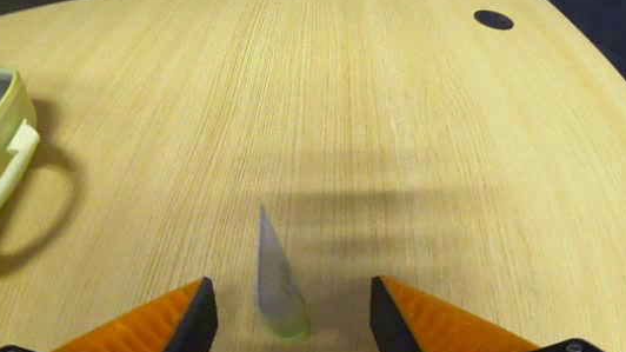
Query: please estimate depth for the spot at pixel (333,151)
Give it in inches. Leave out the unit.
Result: 11.3
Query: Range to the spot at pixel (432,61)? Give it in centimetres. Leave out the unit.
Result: 35.3
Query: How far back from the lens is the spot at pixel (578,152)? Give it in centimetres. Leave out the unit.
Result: 27.1
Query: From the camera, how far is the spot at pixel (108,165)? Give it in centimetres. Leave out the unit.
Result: 28.9
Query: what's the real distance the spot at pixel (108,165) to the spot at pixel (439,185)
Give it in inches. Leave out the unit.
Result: 10.4
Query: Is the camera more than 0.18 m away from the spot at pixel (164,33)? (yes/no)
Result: Yes
